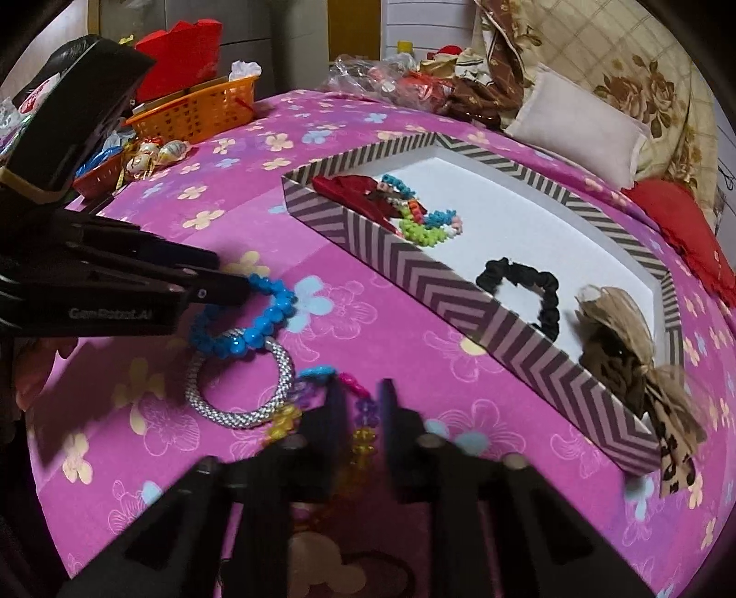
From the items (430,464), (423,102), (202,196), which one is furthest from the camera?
(423,102)

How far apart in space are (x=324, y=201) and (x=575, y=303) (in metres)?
0.195

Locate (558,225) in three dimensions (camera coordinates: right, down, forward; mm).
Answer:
(211, -92, 226)

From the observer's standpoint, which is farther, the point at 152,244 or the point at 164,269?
the point at 152,244

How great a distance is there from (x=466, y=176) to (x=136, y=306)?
0.327 meters

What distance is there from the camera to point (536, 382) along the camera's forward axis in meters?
0.119

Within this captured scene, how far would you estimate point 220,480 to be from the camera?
6.4cm

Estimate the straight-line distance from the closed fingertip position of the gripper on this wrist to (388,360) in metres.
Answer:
0.023

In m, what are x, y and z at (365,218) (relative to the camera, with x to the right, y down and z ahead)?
(0.006, -0.054, 0.153)

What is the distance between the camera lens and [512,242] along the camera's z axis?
20.3cm

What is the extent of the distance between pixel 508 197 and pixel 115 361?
38.1cm

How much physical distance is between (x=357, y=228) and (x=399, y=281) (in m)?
0.041

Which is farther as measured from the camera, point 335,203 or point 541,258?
point 541,258

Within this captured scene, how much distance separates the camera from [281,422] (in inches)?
4.54

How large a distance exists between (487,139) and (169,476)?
60.2 centimetres

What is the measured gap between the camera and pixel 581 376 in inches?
3.65

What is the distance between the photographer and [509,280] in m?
0.173

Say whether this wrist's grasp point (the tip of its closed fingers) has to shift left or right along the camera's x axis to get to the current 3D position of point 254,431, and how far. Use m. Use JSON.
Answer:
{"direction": "left", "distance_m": 0.048}

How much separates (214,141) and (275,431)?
543mm

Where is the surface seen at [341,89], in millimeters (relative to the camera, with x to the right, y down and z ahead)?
(-45, -710, 676)

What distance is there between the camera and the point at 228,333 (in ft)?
0.467

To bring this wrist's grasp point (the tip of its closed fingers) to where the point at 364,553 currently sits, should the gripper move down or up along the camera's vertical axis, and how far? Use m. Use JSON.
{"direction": "down", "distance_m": 0.056}

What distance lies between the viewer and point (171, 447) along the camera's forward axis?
0.107 metres

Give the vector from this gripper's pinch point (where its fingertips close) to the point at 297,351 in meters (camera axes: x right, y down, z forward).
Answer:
(-0.031, -0.017, 0.015)

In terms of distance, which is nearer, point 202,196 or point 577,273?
point 577,273

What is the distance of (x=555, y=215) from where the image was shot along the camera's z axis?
0.236 m

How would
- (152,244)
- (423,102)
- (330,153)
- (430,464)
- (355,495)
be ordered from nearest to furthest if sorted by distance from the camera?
(430,464), (355,495), (152,244), (330,153), (423,102)
